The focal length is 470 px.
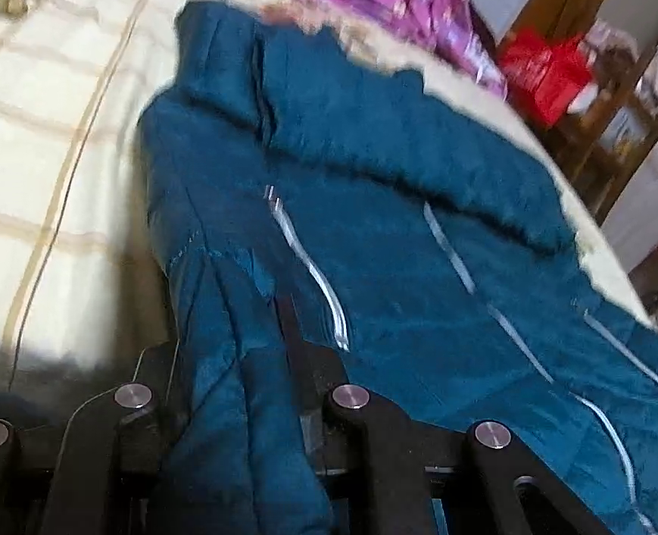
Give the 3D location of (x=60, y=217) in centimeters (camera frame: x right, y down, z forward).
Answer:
(-15.9, -2.6, 24.5)

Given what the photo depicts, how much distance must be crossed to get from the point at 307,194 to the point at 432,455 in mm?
275

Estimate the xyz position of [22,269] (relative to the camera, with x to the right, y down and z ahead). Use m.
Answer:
(-0.162, 0.006, 0.212)

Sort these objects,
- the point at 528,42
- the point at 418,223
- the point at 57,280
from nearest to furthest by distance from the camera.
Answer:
the point at 57,280 → the point at 418,223 → the point at 528,42

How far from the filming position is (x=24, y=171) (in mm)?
247

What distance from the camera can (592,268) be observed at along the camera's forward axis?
2.382 feet

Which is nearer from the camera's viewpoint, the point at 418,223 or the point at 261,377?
the point at 261,377

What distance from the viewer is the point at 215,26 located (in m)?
0.40

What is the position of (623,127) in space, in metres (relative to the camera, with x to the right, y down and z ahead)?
(1.118, -0.448, 1.427)

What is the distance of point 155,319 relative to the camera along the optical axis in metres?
0.24

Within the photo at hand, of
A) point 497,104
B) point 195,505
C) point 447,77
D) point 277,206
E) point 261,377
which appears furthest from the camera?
point 497,104

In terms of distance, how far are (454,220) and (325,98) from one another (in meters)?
0.18

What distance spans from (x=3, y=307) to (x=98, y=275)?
0.06 metres

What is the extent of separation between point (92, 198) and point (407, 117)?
1.006 feet

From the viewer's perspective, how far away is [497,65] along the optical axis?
1603 millimetres

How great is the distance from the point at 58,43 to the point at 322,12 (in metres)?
0.64

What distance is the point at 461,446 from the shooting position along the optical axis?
82mm

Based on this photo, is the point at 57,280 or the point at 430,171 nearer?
the point at 57,280

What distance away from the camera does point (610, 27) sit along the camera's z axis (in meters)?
1.36

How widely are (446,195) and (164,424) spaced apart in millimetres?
412

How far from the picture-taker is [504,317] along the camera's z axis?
37.7 centimetres

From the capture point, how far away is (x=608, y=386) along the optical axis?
0.34m

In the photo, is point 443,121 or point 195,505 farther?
point 443,121
